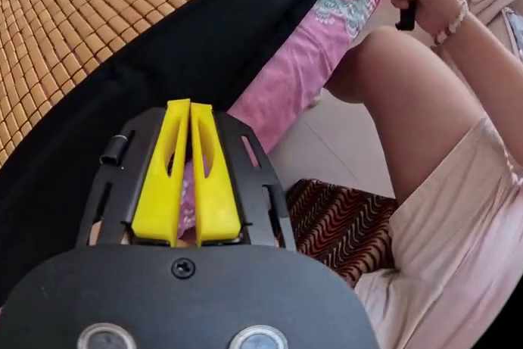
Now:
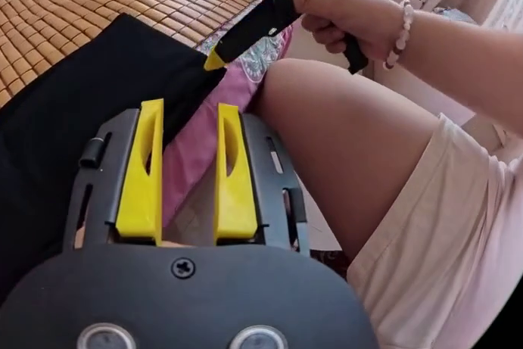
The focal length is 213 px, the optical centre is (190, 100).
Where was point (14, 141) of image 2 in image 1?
[167, 64]
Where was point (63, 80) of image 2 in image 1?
[206, 14]
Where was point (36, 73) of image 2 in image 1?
[173, 6]
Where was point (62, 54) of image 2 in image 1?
out of view
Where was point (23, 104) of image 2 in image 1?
[170, 33]
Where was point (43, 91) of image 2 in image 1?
[188, 23]
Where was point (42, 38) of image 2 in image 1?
out of view
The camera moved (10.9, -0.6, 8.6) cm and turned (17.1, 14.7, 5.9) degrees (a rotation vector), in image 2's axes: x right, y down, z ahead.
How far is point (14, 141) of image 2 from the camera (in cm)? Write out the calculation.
In image 1: (167, 64)
Lens distortion: too large to triangulate
Depth by eye ≈ 21.3 cm
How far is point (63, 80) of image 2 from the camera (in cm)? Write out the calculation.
In image 1: (206, 14)
Lens distortion: too large to triangulate
Depth by eye ≈ 27.4 cm
